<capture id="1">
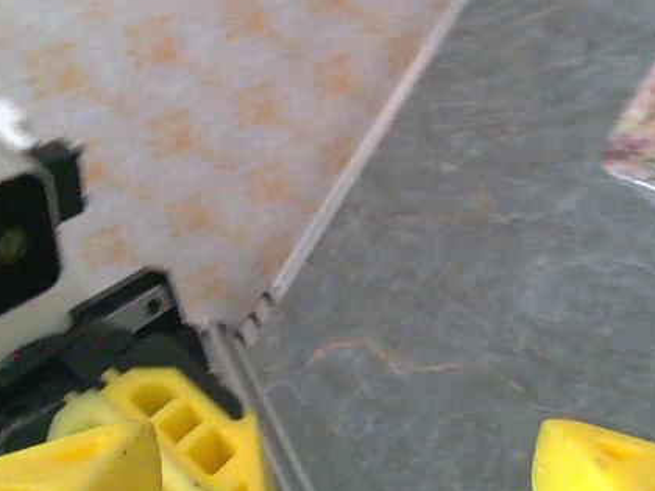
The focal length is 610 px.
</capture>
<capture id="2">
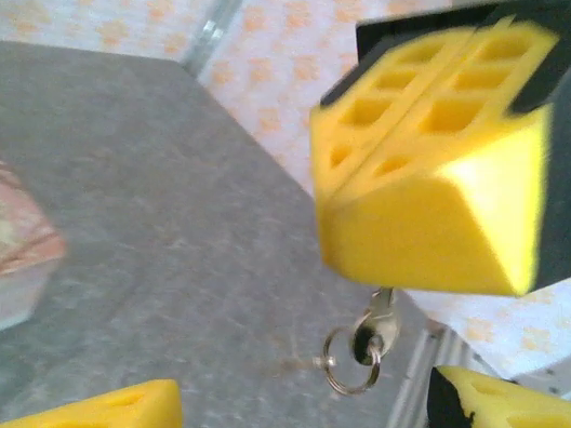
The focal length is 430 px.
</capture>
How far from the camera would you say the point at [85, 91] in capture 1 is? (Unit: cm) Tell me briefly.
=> About 58.1 cm.
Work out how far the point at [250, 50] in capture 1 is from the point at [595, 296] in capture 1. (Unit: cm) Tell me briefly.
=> Close to 42.2 cm.
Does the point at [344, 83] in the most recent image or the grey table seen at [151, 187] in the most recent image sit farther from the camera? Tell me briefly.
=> It would be the grey table seen at [151, 187] in the most recent image.
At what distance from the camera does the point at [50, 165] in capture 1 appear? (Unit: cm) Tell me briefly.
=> 16.0 cm or so.
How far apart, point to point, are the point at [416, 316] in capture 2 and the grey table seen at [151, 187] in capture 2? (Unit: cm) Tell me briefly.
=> Somewhere around 49.0 cm.
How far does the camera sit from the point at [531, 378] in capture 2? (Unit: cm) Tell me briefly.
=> 42.7 cm from the camera.
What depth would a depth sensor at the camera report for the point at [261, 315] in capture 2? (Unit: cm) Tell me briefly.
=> The camera is 50.4 cm from the point at [261, 315] in capture 2.
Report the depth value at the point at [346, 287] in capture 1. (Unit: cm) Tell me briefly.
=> 57.2 cm.
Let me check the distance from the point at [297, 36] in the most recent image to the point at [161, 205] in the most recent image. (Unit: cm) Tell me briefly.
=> 44.8 cm
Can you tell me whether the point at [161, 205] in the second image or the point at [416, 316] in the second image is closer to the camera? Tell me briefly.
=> That's the point at [161, 205] in the second image.
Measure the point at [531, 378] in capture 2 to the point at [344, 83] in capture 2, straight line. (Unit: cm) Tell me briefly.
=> Roughly 45.6 cm in a straight line.
